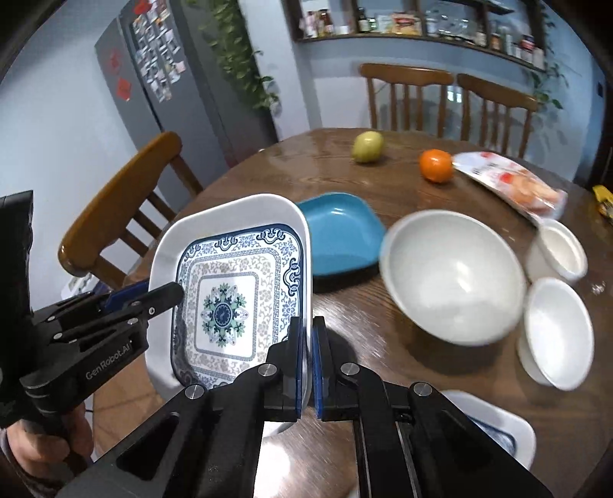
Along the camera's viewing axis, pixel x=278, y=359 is 3.5 in out.
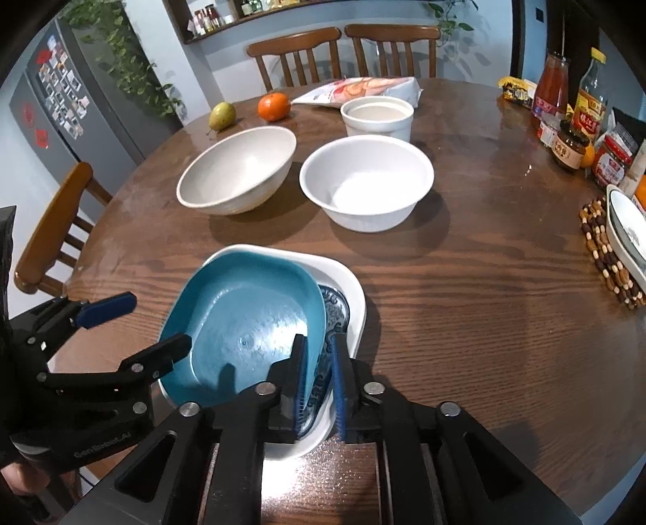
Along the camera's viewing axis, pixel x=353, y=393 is 3.0 in out.
